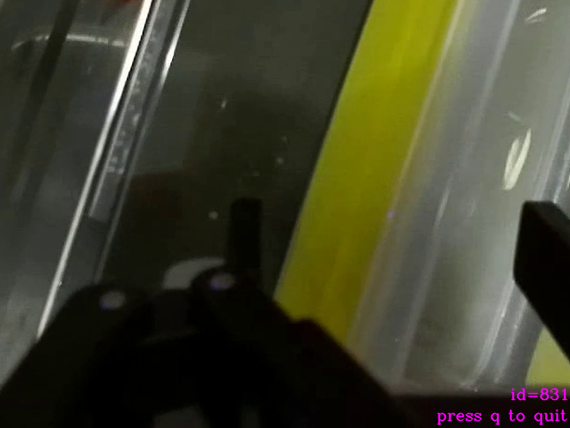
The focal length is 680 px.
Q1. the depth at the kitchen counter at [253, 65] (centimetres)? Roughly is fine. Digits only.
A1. 19

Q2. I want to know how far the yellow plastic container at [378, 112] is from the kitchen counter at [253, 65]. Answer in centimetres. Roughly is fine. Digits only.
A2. 4

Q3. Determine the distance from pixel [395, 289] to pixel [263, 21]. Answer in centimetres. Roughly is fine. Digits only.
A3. 9

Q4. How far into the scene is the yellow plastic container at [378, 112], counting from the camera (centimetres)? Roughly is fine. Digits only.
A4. 17

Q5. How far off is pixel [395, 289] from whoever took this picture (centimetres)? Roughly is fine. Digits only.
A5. 15

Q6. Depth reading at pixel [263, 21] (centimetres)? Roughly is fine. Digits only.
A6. 19

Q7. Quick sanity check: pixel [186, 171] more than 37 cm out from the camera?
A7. nope

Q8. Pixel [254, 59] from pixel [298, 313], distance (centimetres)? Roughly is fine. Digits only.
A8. 7

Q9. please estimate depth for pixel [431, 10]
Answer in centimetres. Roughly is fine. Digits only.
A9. 16

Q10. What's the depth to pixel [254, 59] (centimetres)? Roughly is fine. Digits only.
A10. 19

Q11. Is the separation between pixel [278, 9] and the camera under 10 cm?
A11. nope

